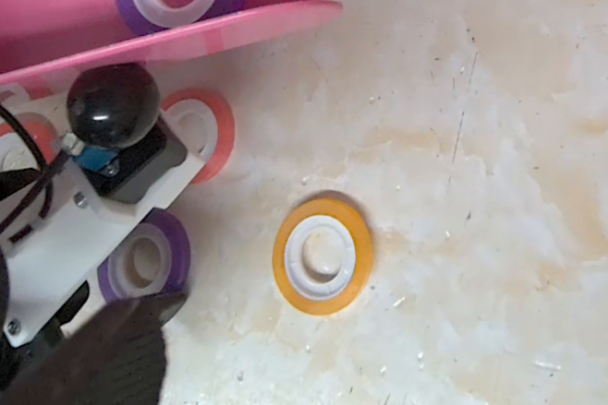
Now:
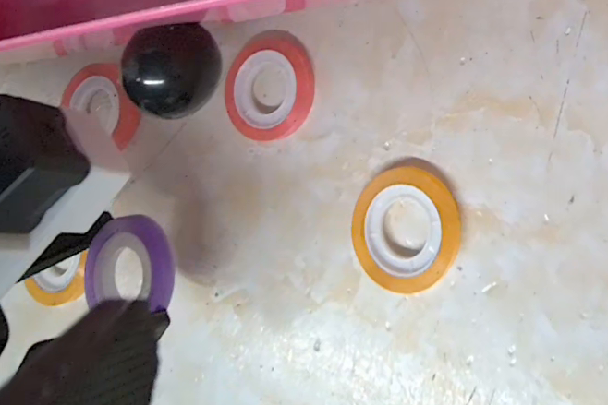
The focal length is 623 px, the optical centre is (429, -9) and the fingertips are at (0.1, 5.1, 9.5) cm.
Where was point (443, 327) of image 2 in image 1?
[359, 342]
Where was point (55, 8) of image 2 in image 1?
out of view
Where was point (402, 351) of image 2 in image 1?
[321, 369]
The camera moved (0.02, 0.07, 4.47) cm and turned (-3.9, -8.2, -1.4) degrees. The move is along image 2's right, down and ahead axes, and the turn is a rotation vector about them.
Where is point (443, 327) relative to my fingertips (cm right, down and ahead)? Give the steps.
In image 1: (359, 342)
Lens distortion: small
Corrected for the turn = (359, 342) rotated by (3.9, 8.2, 1.4) degrees = (442, 285)
Disparity in y = 285 - 327 = -42 px
Pixels from centre = 285 - (-9) = 294 px
Depth = (focal length * move down - pixels from centre * move ahead) / disparity = (623 * 0.07 - 294 * 4.47) / (-42) = (43.61 - 1314.18) / (-42) = -1270.57 / (-42) = 30.3 cm
Right of the camera: about 0.7 cm
Down from the camera: about 15.3 cm
From the fingertips = (right, down, depth) - fingertips = (0.7, 15.3, 30.3) - (0.1, 5.1, 9.5) = (0.6, 10.2, 20.8) cm
Between the fingers? no
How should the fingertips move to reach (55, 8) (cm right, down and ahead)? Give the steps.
In image 1: out of view, so can't triangulate
Depth by eye: about 24.1 cm
Right of the camera = (x - centre x) * depth / focal length = (55 - 429) * 24.1 / 623 = -14.5 cm
Down from the camera = (y - centre y) * depth / focal length = (8 - (-9)) * 24.1 / 623 = 0.7 cm
From the fingertips = (right, down, depth) - fingertips = (-14.5, 0.7, 24.1) - (0.1, 5.1, 9.5) = (-14.6, -4.4, 14.6) cm
Between the fingers? no
